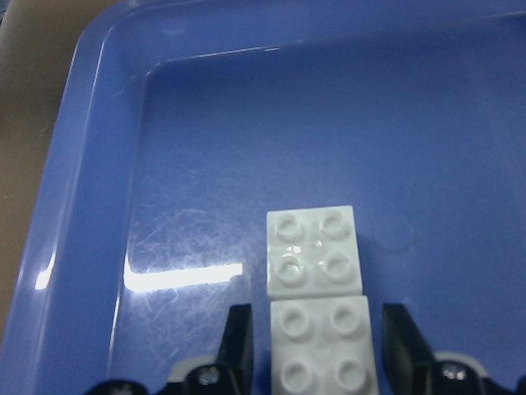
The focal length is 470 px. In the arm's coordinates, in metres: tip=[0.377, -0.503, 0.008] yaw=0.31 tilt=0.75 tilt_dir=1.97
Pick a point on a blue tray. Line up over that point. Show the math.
Blue tray: pixel (80, 223)
Where the gripper would land: (316, 331)
Offset right in the picture ~ -0.090 m
Offset up in the picture ~ 0.041 m
Picture right, in the arm's axes = (cos(yaw), sin(yaw)) = (cos(0.31), sin(0.31)) = (0.952, 0.305)
Picture up, in the arm's axes = (-sin(yaw), cos(yaw)) = (-0.305, 0.952)
Move = offset right * picture right + offset up * picture up = -0.090 * (0.952, 0.305) + 0.041 * (-0.305, 0.952) = (-0.098, 0.012) m
Goal = tip + move = (0.377, -0.503) + (-0.098, 0.012) = (0.279, -0.491) m
Distance to move = sqrt((-0.098)**2 + 0.012**2) = 0.099 m
Lined up before moving (within 0.02 m)? 0.099 >= 0.02, so no
